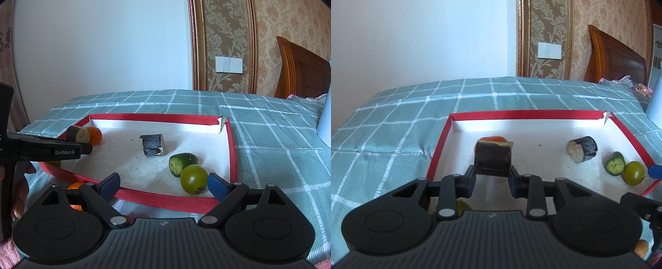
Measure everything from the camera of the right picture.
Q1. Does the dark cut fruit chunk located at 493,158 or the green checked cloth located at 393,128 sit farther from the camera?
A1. green checked cloth

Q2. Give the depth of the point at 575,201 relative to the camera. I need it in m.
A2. 0.063

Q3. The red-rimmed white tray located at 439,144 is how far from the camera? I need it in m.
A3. 0.188

